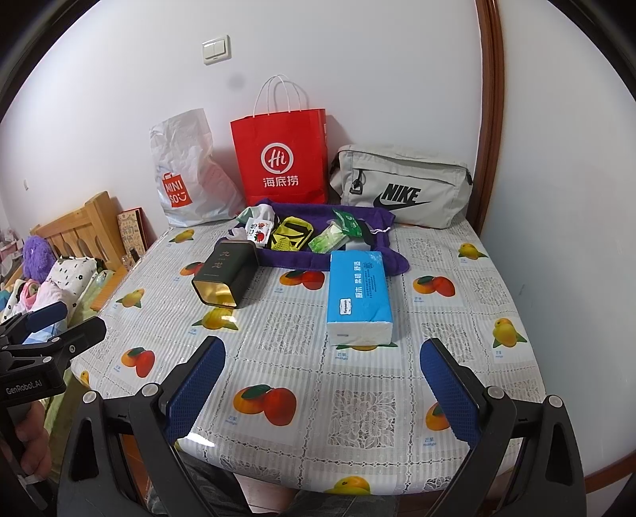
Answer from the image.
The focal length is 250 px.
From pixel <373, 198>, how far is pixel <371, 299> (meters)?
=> I'd say 0.329 m.
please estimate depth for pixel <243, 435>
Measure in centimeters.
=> 23.8 cm from the camera.
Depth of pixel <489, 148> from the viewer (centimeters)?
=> Looks like 54.7 cm.
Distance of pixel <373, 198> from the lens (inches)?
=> About 22.4 in.
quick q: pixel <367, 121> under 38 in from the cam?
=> Yes.
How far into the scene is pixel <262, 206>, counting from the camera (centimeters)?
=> It's about 57.2 cm away.
